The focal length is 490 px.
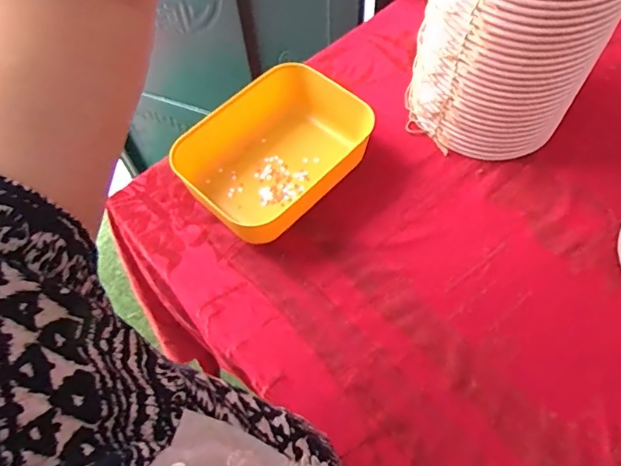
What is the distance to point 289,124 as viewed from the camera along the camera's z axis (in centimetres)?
55.9

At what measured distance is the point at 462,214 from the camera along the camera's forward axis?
0.504 metres

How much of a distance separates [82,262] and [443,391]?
1.050 ft

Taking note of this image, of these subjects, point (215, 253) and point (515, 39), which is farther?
point (215, 253)

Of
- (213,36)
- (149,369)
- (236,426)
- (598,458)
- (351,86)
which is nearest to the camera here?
(149,369)

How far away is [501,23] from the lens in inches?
15.77

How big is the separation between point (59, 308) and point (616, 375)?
0.438 m

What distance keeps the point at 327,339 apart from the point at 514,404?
0.167 metres

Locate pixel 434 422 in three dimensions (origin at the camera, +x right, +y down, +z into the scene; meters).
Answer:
(0.103, 0.158, 0.406)

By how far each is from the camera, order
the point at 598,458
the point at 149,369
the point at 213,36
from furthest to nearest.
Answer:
the point at 213,36, the point at 598,458, the point at 149,369

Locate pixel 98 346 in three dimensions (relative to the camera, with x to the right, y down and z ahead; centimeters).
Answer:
(-9.4, 5.0, 21.4)

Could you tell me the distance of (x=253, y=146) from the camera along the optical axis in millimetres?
551

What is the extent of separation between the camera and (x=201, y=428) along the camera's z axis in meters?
0.243

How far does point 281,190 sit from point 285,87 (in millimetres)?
116

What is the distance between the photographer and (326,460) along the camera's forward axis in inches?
12.29

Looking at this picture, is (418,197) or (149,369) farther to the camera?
(418,197)

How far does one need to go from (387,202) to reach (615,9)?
0.258m

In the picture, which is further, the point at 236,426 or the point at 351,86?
the point at 351,86

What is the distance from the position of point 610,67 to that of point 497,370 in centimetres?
39.9

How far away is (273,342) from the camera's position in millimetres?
448

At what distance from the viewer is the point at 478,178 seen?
525mm

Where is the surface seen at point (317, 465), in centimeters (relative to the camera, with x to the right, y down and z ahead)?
(0.4, 14.1, 29.6)

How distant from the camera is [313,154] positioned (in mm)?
546
